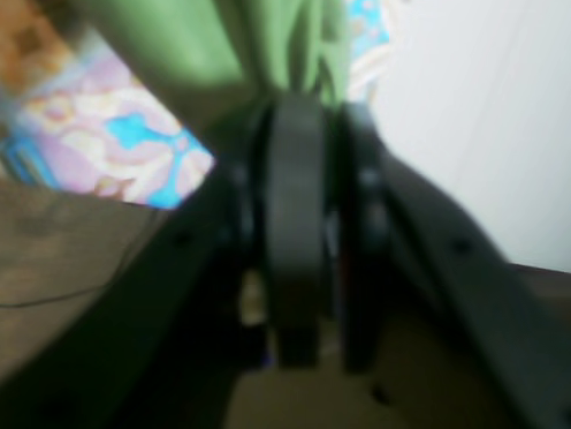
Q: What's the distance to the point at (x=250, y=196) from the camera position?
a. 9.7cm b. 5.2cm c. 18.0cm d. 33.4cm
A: a
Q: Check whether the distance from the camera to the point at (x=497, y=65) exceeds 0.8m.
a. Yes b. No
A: b
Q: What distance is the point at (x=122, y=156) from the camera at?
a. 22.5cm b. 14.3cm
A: a
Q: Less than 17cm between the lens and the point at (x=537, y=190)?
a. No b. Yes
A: a
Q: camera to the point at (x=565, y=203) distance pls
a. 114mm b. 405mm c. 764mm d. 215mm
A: b
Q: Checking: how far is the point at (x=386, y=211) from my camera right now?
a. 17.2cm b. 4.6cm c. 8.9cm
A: c
